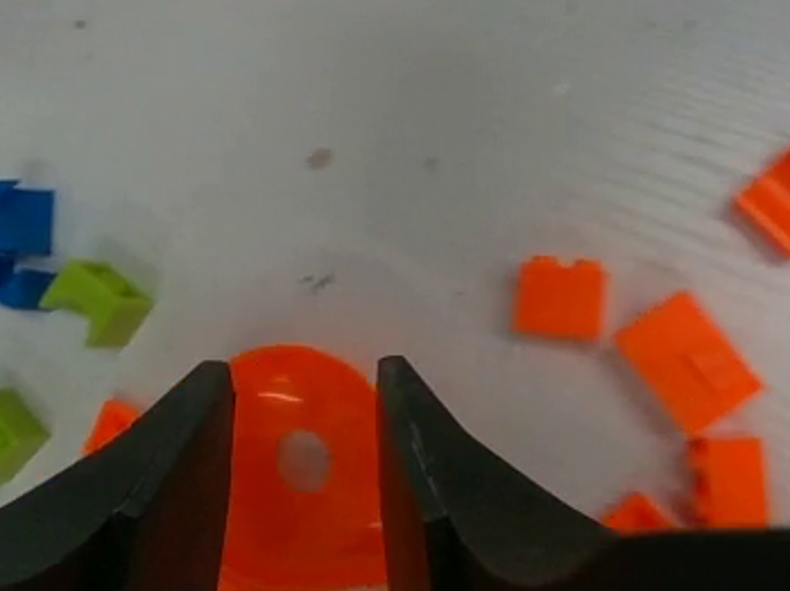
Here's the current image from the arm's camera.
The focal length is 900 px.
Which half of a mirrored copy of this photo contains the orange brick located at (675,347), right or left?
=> left
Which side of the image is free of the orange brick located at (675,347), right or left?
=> left
